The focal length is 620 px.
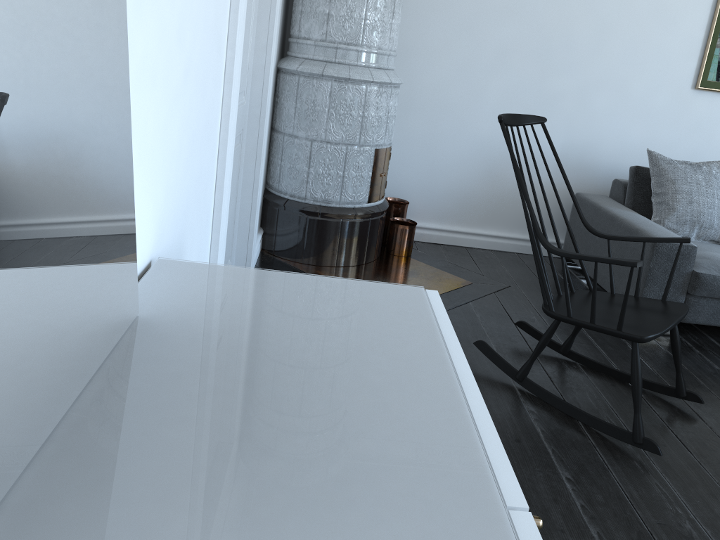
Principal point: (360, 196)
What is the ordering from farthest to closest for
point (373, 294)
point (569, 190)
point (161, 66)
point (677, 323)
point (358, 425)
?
point (373, 294)
point (358, 425)
point (569, 190)
point (677, 323)
point (161, 66)

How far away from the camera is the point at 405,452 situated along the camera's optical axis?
8.97 meters

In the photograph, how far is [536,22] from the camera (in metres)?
3.82

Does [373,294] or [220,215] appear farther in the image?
[373,294]

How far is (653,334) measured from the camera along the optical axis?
6.68 ft

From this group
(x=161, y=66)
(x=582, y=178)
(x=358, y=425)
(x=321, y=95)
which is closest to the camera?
(x=161, y=66)

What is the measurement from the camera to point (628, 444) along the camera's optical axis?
210cm

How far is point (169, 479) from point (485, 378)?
772cm

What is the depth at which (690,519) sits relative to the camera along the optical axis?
1.77 m

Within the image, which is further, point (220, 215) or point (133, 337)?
point (133, 337)

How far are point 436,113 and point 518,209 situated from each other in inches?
33.5

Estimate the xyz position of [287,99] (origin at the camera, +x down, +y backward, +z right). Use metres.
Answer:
(-0.52, -3.30, -0.38)

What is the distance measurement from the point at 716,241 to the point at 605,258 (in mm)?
1811

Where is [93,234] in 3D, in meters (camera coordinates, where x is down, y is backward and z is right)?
(0.05, -0.75, -0.32)

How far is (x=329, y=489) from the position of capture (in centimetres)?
879

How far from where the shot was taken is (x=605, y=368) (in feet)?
8.46

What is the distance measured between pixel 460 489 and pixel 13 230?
29.9 ft

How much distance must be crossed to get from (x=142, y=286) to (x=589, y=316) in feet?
28.5

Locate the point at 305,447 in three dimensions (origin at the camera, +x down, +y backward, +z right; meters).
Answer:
(3.69, -9.10, -0.80)

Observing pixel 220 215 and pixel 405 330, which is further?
pixel 405 330

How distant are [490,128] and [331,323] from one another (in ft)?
21.5

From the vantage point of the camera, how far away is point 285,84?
331 centimetres

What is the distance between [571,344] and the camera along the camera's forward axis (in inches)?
104
